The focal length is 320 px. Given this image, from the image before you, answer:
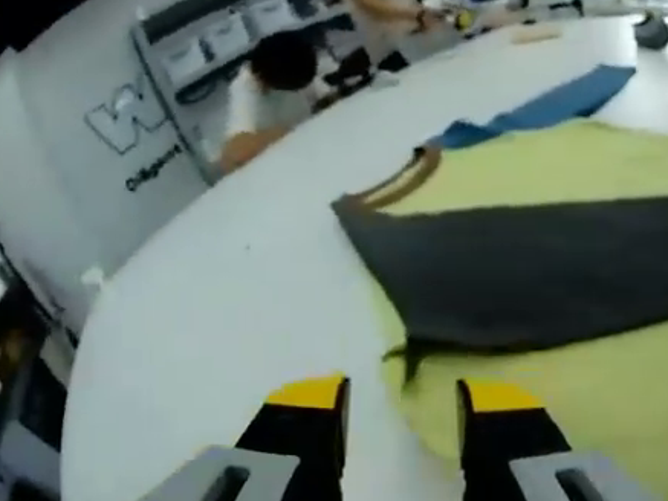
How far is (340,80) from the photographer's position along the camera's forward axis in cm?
226.3

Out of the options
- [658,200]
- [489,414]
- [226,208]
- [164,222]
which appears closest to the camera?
[489,414]

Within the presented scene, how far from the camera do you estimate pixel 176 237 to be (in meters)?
0.702

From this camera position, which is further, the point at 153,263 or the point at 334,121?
the point at 334,121

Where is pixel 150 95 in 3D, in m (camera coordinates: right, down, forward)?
(-1.502, -1.147, 2.039)

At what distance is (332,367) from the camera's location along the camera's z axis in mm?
208

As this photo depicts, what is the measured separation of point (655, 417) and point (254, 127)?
1.116 meters

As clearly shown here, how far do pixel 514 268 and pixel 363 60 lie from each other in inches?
106.43

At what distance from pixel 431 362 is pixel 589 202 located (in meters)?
0.171

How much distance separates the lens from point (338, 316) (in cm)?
24.3

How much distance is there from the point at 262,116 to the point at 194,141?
1.176 m

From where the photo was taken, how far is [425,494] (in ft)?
0.383

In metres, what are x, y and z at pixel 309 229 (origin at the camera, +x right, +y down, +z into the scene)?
(-0.029, -0.024, 0.376)

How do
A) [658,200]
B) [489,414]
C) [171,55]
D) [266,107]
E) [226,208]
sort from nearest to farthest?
[489,414] < [658,200] < [226,208] < [266,107] < [171,55]

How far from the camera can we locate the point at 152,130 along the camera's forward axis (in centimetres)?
213.3

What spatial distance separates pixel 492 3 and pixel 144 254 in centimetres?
386.4

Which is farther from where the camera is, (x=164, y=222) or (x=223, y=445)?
(x=164, y=222)

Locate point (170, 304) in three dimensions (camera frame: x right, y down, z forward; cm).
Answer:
(-24.1, 7.8, 42.6)

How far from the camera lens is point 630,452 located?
0.073 metres

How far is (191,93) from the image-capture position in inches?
83.77

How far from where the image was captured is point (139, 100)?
2.008 metres

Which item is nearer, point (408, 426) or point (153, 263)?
point (408, 426)

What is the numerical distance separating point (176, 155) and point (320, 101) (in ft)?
5.019
